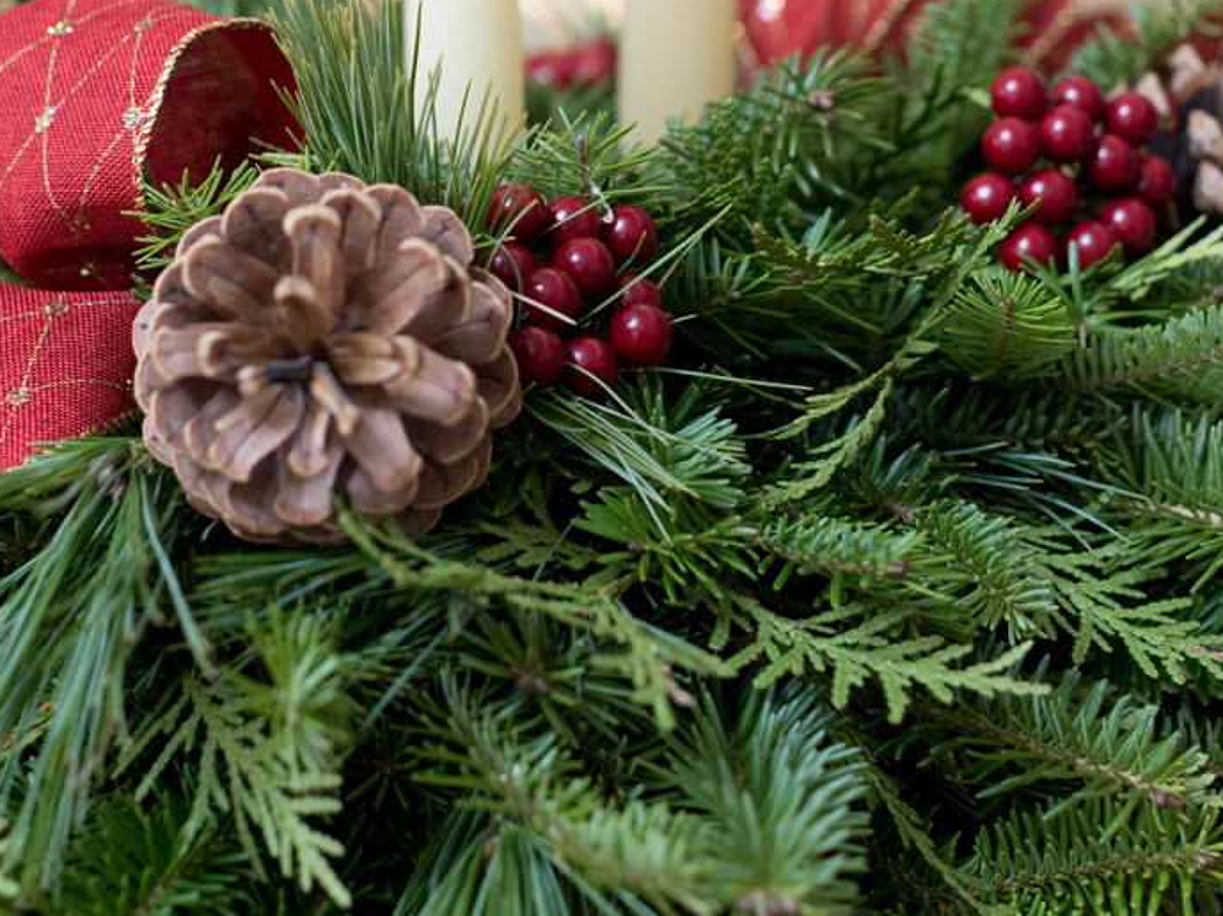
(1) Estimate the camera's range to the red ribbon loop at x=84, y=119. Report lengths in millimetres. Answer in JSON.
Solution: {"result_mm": 598}
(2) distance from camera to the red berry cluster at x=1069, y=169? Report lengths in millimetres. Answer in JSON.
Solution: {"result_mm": 640}
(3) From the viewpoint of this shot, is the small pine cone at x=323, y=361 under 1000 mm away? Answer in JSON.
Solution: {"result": true}
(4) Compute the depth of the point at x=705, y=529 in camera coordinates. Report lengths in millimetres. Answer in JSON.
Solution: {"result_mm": 562}
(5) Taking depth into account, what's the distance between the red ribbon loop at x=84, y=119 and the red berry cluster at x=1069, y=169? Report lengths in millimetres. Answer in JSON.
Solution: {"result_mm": 194}
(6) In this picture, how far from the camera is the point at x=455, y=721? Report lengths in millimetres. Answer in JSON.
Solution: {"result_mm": 549}
